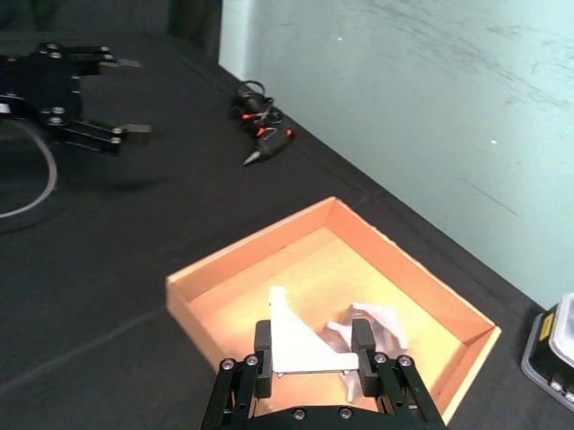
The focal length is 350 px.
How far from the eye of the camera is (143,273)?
0.306 m

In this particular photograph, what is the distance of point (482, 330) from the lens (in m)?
0.317

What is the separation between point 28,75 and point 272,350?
11.10 inches

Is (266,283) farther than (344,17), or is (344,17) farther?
(344,17)

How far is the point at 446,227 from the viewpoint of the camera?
0.748 metres

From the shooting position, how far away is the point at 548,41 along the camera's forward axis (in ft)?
1.734

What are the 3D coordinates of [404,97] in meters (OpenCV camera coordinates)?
(0.243, -0.245, 0.726)

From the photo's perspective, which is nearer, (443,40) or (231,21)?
(443,40)

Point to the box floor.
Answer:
(269, 287)

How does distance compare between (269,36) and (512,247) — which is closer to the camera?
(512,247)

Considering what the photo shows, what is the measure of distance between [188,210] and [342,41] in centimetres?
61.6

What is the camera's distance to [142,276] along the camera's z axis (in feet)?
0.998

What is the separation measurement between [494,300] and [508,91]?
0.386 metres

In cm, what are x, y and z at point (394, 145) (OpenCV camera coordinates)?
(23.8, -15.5, 78.0)

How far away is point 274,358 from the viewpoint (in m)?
0.144

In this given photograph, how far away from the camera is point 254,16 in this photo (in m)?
0.981

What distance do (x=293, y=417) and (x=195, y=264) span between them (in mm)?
187

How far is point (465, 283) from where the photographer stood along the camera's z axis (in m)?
0.398

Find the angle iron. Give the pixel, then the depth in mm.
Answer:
(300,348), 147 mm
